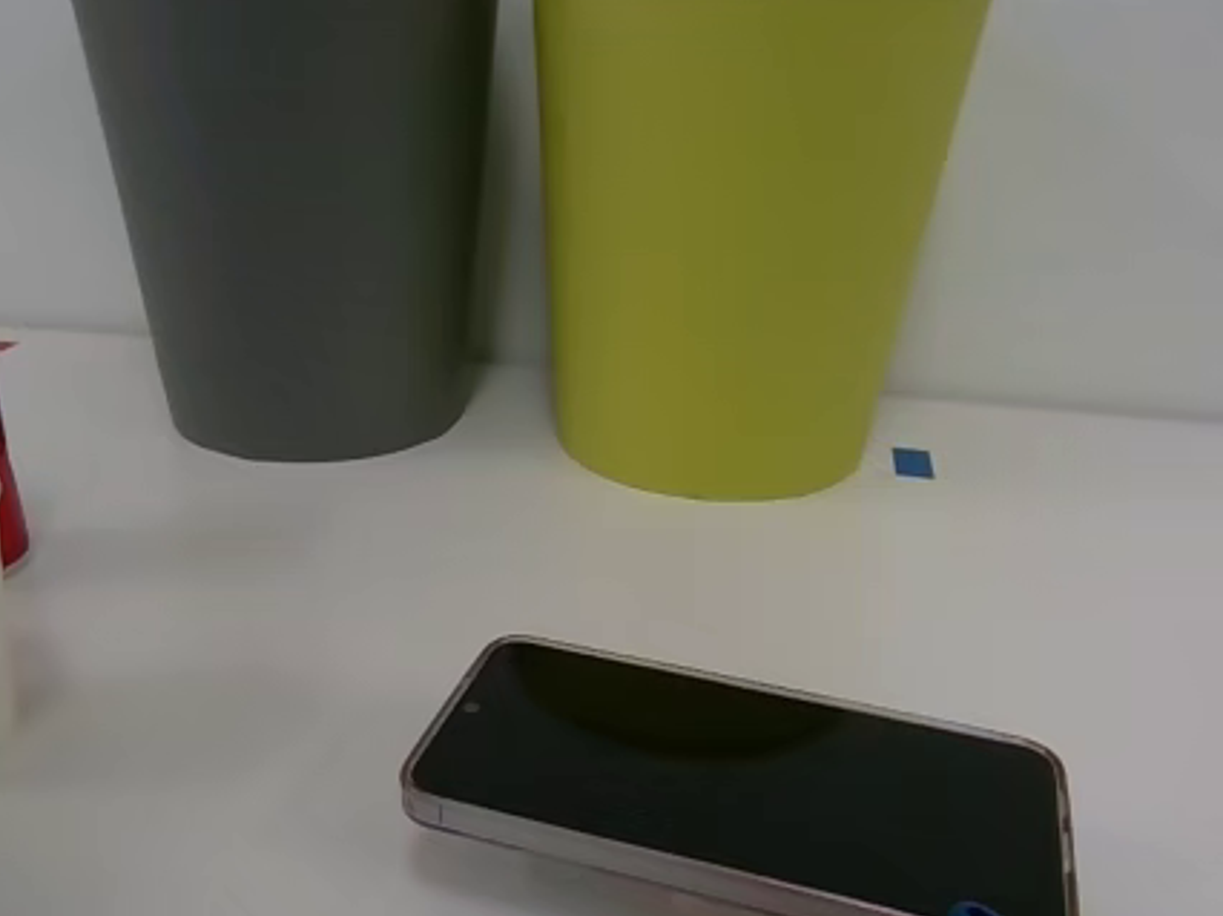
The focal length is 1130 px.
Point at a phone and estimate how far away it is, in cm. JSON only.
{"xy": [744, 791], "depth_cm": 28.4}
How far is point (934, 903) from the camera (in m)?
0.252
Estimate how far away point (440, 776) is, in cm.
28.4
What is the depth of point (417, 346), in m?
0.549
